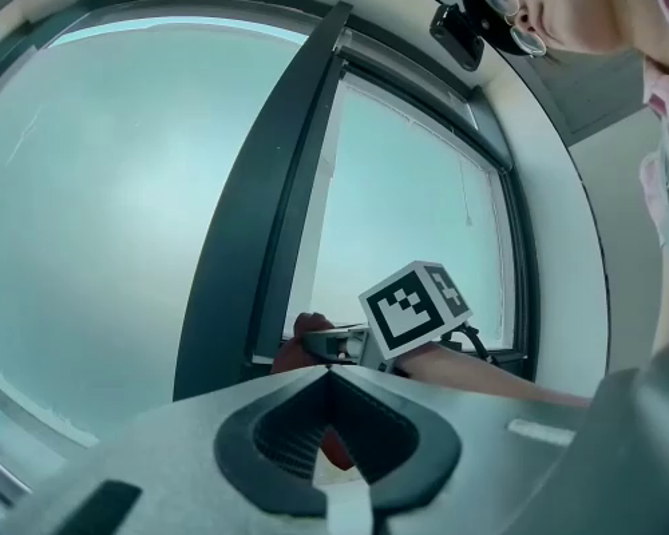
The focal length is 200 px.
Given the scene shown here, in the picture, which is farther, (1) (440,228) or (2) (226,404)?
(1) (440,228)

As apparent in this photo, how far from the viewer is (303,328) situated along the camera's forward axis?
0.874 feet

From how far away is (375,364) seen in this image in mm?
170

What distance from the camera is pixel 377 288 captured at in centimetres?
17.8

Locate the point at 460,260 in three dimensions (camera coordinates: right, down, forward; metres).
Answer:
(0.374, -0.023, 0.551)

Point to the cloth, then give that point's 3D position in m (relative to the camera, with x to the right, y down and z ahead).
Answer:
[299, 329], at (-0.048, 0.086, 0.267)

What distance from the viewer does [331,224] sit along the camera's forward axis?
0.407 meters

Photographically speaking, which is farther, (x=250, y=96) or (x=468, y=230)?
(x=468, y=230)

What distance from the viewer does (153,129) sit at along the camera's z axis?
28.3 cm

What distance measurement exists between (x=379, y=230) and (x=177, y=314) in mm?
425

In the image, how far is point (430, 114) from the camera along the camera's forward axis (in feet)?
1.799

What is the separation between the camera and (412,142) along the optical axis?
57.4cm

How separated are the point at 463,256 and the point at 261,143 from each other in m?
0.598

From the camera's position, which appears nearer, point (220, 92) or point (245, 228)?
point (245, 228)

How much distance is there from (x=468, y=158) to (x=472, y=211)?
26.5 cm

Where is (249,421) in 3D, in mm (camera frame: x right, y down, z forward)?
(-28, 53, 55)

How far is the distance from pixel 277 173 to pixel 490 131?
1161mm

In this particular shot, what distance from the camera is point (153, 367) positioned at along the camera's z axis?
22.8cm
